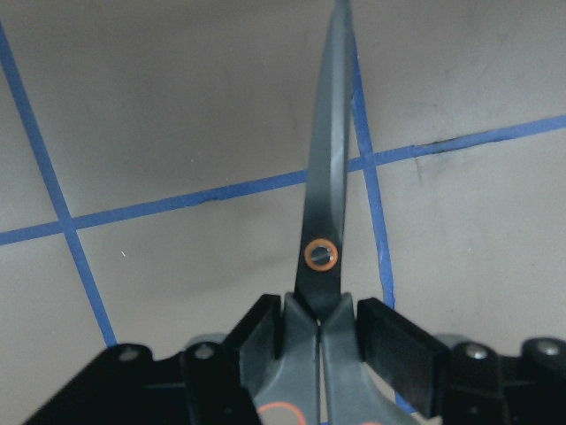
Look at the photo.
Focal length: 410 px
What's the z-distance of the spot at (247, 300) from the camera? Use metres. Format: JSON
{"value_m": 0.344}
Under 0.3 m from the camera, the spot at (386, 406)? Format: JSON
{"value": true}
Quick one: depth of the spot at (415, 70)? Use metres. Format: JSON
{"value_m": 0.303}
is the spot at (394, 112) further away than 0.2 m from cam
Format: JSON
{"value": true}
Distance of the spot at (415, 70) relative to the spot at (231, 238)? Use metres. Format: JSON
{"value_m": 0.188}
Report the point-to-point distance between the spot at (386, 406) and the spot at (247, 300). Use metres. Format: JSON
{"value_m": 0.228}
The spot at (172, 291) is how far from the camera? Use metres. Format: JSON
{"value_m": 0.338}
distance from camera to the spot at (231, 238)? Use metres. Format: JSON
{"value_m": 0.329}
